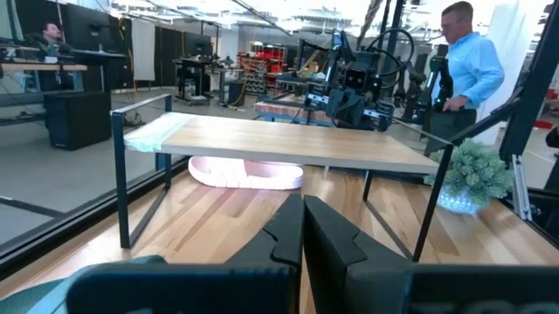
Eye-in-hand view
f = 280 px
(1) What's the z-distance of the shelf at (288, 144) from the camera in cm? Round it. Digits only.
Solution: 38
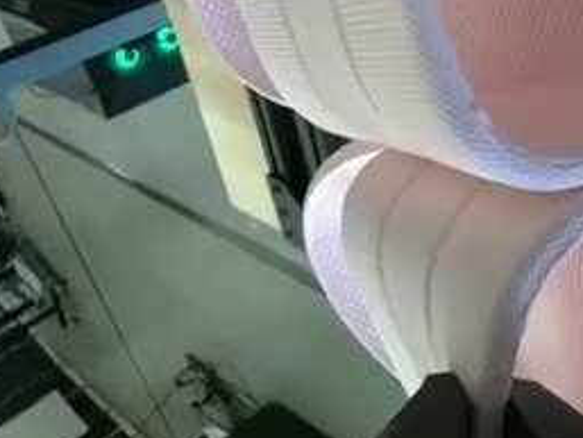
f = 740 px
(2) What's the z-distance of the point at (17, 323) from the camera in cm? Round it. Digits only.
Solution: 573
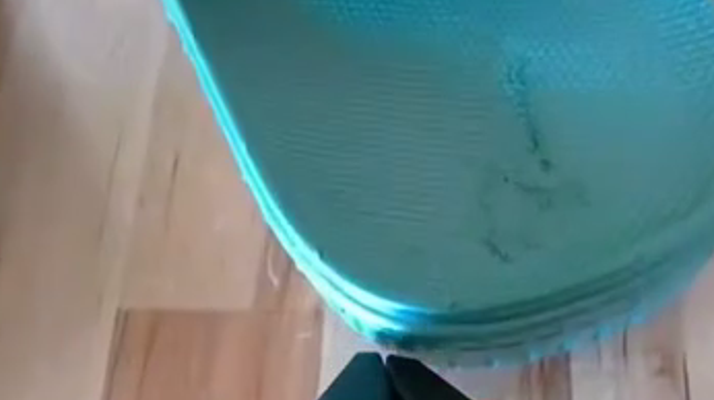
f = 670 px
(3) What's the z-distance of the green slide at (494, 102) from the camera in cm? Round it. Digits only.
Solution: 13
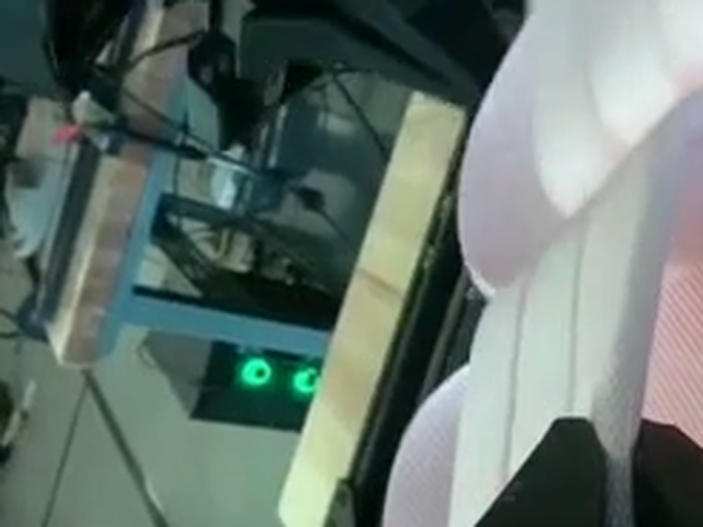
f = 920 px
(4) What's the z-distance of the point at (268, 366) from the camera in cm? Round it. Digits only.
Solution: 193
